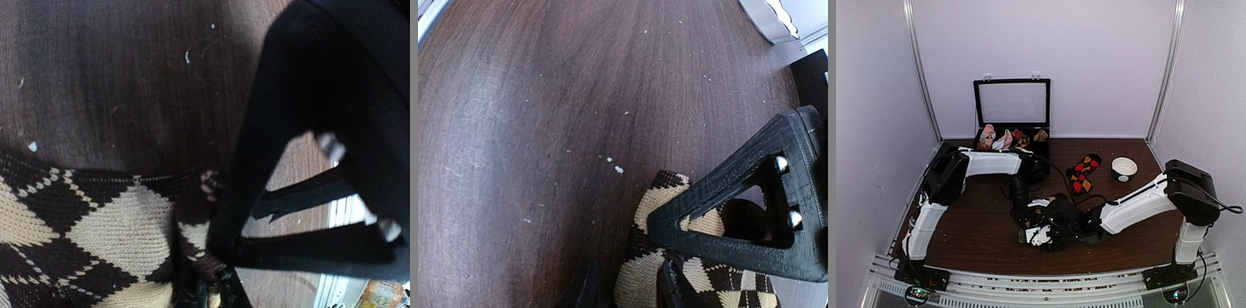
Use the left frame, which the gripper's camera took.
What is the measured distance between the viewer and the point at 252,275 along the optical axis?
0.414 ft

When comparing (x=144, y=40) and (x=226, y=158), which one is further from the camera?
(x=226, y=158)

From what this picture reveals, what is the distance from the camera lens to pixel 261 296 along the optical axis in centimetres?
13.8

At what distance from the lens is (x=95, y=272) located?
0.207ft

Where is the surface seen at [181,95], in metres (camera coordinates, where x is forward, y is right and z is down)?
(0.085, -0.012, -0.027)

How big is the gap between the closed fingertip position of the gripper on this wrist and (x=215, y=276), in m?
0.018

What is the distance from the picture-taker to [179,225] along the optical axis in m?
0.079

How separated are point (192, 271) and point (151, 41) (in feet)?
0.311

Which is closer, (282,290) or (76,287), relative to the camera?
(76,287)

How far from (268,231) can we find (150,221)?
83 mm

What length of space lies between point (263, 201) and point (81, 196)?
79 mm

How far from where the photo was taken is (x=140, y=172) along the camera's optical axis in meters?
0.079

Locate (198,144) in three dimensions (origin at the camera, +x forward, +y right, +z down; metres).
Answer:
(0.093, -0.005, -0.007)

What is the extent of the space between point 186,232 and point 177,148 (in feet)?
0.110

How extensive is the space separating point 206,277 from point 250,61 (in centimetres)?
10.5

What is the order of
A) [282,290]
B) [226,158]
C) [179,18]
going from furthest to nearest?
[282,290]
[226,158]
[179,18]

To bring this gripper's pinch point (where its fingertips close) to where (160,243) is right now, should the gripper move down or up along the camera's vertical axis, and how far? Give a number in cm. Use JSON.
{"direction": "up", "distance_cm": 2.1}

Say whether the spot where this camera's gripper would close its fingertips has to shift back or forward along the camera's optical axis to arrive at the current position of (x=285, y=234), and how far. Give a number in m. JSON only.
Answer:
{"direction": "forward", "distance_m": 0.049}

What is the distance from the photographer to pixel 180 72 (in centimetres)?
8.3

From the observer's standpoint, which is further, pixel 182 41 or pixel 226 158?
pixel 226 158

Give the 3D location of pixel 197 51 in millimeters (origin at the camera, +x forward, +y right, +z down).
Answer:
(87, -6, -48)

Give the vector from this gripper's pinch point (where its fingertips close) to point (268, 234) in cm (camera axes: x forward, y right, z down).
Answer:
(3.7, 3.6, -0.6)

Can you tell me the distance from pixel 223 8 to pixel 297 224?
15.1 centimetres

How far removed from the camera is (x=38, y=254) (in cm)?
5.0

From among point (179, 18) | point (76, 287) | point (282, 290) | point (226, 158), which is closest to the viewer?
point (76, 287)

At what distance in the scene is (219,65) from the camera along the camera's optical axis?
9.4 centimetres

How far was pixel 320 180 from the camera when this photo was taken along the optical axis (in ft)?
0.287
